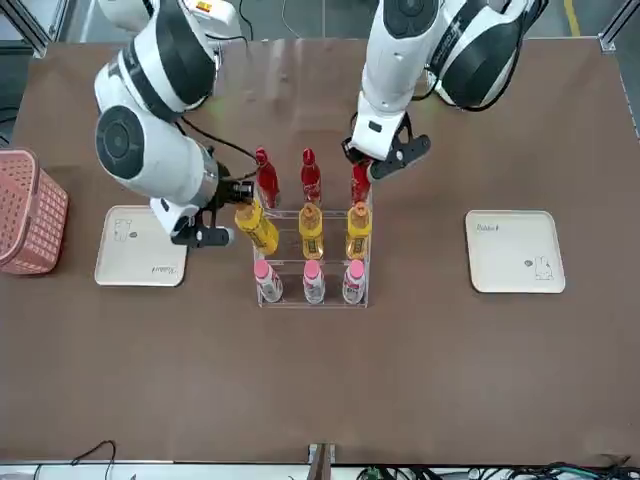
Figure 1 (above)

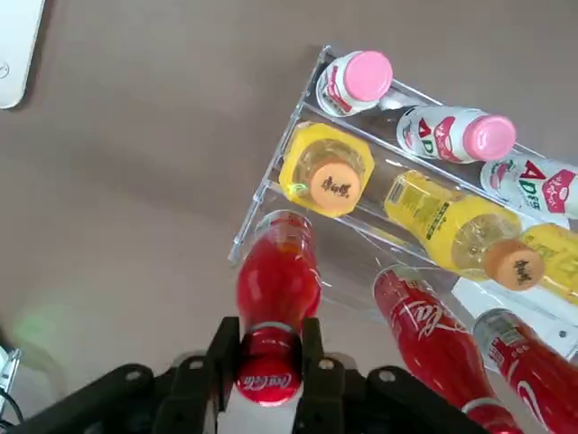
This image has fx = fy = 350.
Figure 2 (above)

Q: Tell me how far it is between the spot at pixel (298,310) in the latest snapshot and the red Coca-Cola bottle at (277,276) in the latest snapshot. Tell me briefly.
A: Close to 0.023 m.
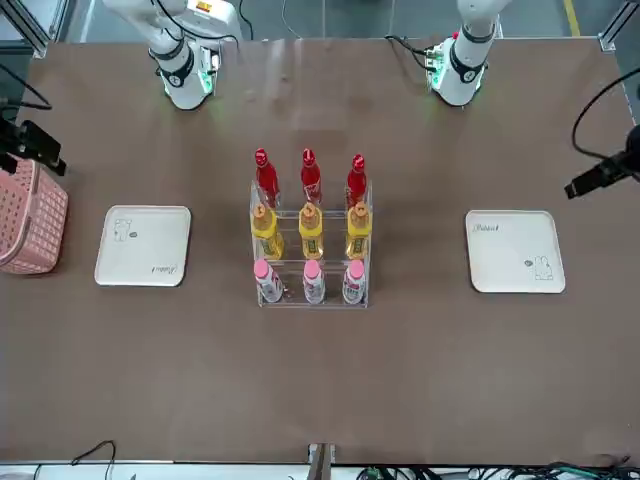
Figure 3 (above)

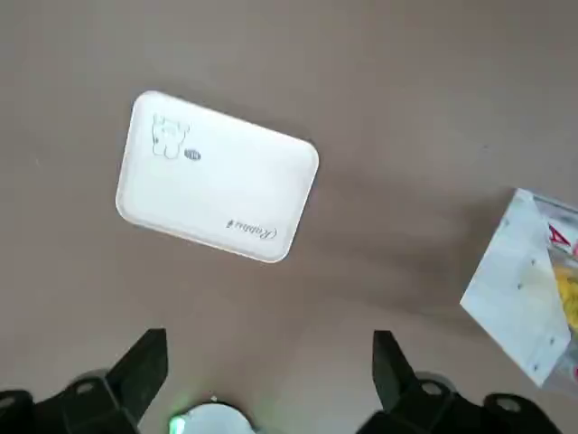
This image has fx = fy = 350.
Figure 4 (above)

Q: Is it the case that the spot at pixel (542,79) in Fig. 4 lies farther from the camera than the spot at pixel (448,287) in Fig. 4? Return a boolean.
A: False
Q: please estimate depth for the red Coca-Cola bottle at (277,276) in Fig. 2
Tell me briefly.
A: Estimated at 0.185 m.
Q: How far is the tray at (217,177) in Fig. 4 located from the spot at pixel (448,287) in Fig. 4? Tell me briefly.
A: Close to 0.473 m.
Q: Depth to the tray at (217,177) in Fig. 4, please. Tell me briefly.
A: Depth: 0.592 m.
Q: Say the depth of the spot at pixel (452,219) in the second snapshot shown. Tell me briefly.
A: About 0.261 m.
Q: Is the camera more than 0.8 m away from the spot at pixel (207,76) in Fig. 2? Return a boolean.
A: False
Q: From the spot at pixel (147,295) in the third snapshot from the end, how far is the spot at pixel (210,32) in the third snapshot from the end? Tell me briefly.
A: About 0.408 m, straight-line.
